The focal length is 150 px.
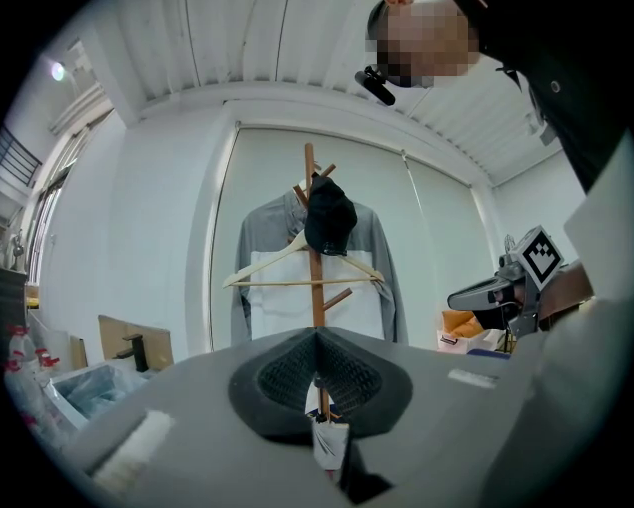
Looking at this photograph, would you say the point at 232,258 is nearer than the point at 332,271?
No

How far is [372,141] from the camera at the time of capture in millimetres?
1311

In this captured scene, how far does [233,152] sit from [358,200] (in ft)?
3.558

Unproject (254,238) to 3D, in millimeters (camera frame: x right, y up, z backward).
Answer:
(-190, 47, -438)

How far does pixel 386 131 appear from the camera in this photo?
4.143 feet

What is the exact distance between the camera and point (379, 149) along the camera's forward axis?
4.550 feet

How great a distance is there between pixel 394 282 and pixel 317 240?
10.90 inches

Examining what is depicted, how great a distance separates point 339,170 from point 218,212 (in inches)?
38.64

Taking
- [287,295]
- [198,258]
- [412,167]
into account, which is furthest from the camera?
[412,167]

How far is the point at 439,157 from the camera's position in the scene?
152.4 centimetres

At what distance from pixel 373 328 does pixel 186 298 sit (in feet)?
2.519

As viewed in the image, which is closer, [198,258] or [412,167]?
[198,258]

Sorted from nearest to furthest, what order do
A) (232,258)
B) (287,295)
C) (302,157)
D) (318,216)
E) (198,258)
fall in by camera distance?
(318,216)
(287,295)
(198,258)
(232,258)
(302,157)

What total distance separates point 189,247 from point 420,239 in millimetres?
1678

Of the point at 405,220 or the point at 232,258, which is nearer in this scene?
the point at 232,258

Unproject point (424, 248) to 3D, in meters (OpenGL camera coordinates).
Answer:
(0.982, 0.049, -1.208)

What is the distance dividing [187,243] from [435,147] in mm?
2717

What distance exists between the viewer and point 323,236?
0.373 meters

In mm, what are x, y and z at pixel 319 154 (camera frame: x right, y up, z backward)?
(21, 855, -1154)

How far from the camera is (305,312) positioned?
441 millimetres

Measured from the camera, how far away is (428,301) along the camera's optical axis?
1081 millimetres

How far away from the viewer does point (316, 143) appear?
1182mm

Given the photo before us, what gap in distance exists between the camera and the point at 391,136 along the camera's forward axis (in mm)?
1302
